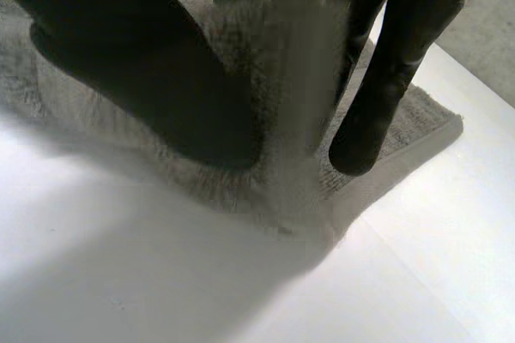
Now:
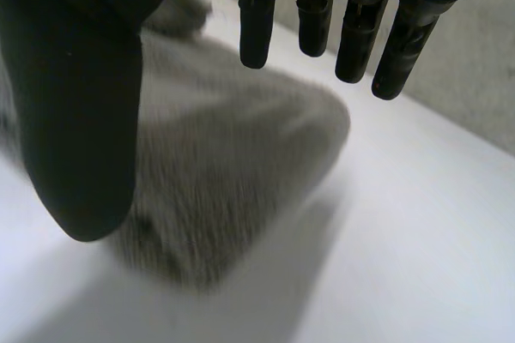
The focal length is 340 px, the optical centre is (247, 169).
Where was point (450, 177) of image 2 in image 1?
[473, 139]
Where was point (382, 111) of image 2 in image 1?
[431, 73]
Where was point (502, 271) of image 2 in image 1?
[481, 209]
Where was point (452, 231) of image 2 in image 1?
[448, 170]
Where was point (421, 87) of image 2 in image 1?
[486, 63]
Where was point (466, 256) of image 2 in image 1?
[451, 188]
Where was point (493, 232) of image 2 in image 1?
[491, 186]
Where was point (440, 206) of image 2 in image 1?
[448, 152]
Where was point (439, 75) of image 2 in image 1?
[508, 53]
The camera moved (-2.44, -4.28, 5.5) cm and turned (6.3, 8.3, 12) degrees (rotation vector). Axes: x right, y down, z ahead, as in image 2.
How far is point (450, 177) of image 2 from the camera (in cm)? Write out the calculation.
In image 1: (473, 139)
Lens distortion: small
Corrected for the turn = (473, 139) rotated by (-6.3, -8.3, -12) degrees = (400, 140)
Parallax in x = 400 - 450 = -50 px
Pixels from centre = 400 - 247 = 153 px
Depth = (focal length * move right - pixels from centre * move ahead) / parallax = (340 * (-2.44) - 153 * 5.5) / (-50) = (-829.6 - 841.5) / (-50) = -1671.1 / (-50) = 33.4 cm
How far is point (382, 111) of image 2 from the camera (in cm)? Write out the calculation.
In image 1: (431, 73)
Lens distortion: small
Corrected for the turn = (431, 73) rotated by (-6.3, -8.3, -12) degrees = (350, 89)
Parallax in x = 350 - 382 = -32 px
Pixels from centre = 350 - 247 = 103 px
Depth = (focal length * move right - pixels from centre * move ahead) / parallax = (340 * (-2.44) - 103 * 5.5) / (-32) = (-829.6 - 566.5) / (-32) = -1396.1 / (-32) = 43.6 cm
